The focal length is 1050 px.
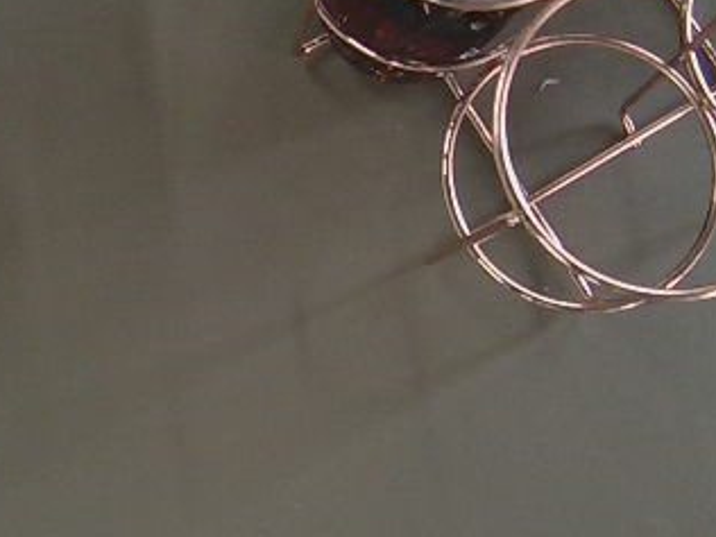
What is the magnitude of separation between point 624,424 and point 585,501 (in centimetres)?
3.0

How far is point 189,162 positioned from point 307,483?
0.120 meters

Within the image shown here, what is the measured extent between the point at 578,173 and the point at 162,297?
0.153 m

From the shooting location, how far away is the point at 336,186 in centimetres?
37.6

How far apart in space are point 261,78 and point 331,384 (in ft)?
0.368

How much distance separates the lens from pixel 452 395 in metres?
0.373

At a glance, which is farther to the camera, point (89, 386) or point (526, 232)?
point (526, 232)

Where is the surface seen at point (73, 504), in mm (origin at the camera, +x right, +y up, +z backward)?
(-97, -81, -353)

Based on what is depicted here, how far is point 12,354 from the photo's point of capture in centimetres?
35.7

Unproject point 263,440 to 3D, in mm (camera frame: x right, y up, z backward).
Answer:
(-33, -60, -363)

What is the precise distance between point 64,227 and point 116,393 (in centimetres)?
6.1

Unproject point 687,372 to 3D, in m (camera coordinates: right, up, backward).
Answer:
(0.113, -0.036, -0.383)

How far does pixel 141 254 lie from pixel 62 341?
0.135 feet

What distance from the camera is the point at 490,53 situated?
1.155ft

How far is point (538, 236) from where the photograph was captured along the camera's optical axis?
0.347 meters

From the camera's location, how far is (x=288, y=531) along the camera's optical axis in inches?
14.20

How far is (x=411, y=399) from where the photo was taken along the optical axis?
371mm

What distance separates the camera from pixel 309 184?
1.232 feet

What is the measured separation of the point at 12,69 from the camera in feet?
1.208
